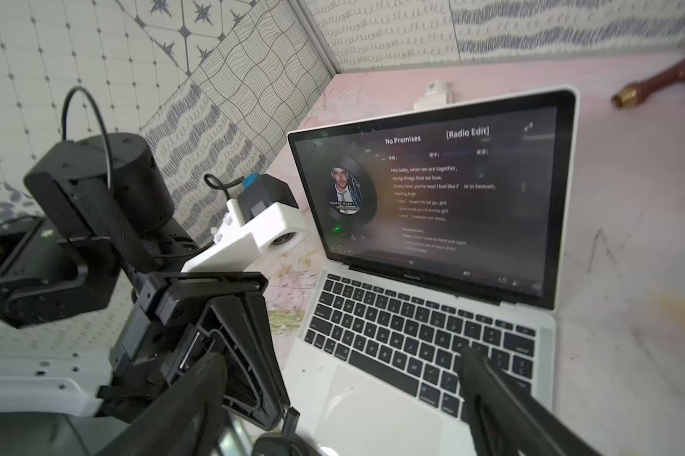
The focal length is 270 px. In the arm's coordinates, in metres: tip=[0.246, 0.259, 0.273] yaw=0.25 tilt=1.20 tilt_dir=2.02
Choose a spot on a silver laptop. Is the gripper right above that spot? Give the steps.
Silver laptop: pixel (436, 190)
Going straight down, the gripper lands at: (456, 419)
Offset right in the image ~ 0.043 m, ignoring height (the point only appears left of the landing spot because of the viewpoint)
Offset up in the image ~ 0.174 m
Image right, in the arm's axes = (cos(yaw), sin(yaw)) = (cos(0.25), sin(0.25)) = (0.969, 0.247)
Image up, in the arm's axes = (-sin(yaw), cos(yaw)) = (-0.247, 0.969)
Move = offset right * image right + offset up * image up = 0.043 * (0.969, 0.247) + 0.174 * (-0.247, 0.969) = (-0.001, 0.179) m
Goal = tip + move = (0.246, 0.259) + (-0.001, 0.179) = (0.245, 0.438) m
Length of the move = sqrt((-0.001)**2 + 0.179**2) = 0.179 m
Lined up (within 0.02 m)? 0.179 >= 0.02, so no
